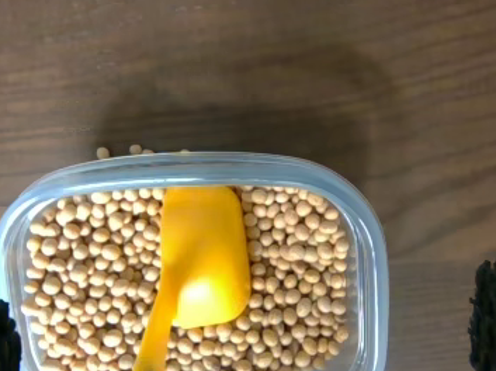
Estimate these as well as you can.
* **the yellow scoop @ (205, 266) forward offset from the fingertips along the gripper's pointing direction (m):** 0.077
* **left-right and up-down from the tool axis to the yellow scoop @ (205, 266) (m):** left 0.009 and down 0.041
